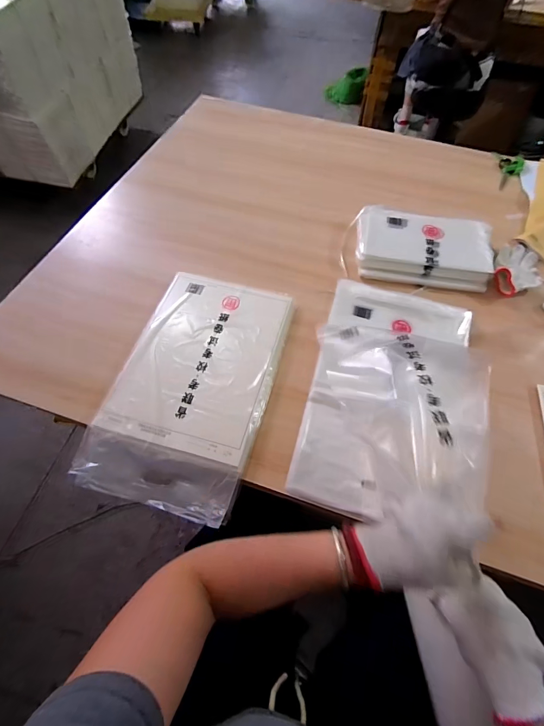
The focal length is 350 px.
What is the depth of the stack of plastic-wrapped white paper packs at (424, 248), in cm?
85.9
